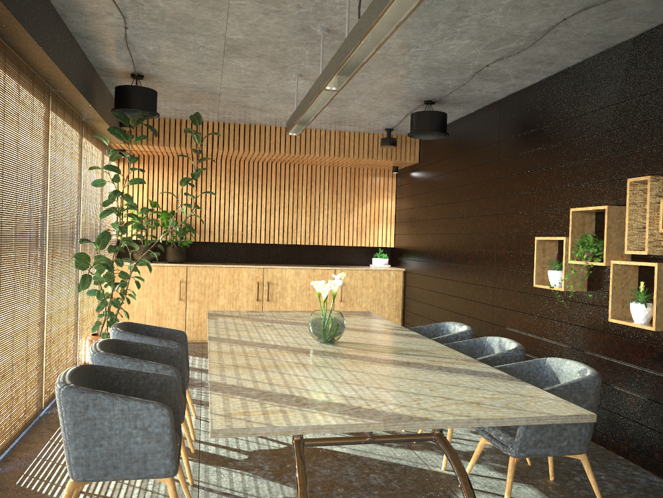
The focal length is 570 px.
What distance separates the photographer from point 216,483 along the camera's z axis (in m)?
4.02

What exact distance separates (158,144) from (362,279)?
3993 millimetres

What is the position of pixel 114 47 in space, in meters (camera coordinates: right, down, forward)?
(-2.06, -1.92, 5.46)

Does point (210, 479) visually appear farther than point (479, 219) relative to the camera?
No

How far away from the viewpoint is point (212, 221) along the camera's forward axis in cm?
995

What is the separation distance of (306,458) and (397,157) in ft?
19.6

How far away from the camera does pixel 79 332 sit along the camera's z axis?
693 centimetres

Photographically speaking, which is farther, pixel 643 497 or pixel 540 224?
pixel 540 224

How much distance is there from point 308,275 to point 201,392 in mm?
3707

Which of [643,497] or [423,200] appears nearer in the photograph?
[643,497]

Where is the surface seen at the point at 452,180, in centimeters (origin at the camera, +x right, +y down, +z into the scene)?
(174, -98, 821)

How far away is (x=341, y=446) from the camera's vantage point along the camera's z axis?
482 centimetres

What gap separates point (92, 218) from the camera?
7.57 meters

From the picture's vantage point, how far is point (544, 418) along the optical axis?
269 cm

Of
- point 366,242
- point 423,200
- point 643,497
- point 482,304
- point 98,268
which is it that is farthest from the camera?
point 366,242

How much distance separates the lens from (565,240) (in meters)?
5.21

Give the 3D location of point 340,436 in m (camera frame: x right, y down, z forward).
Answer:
(0.08, 1.65, 5.08)

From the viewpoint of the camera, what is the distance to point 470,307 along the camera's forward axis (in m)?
7.56

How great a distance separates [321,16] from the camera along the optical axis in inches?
179

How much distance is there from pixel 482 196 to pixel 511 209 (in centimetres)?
76

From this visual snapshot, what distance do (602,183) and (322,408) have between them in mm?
3668

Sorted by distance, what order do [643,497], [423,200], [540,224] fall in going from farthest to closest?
[423,200], [540,224], [643,497]

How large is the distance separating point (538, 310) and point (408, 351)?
241 cm
